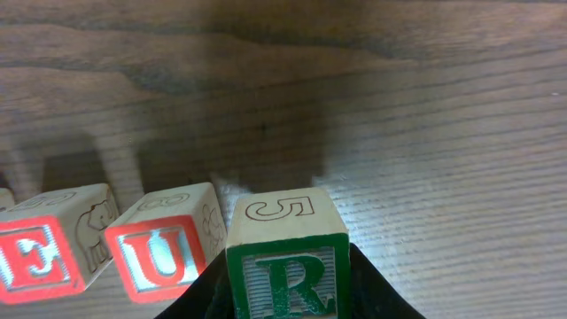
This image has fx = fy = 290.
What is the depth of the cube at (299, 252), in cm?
7.4
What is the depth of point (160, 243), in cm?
9.4
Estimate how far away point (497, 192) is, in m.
0.124
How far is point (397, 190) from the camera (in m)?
0.123
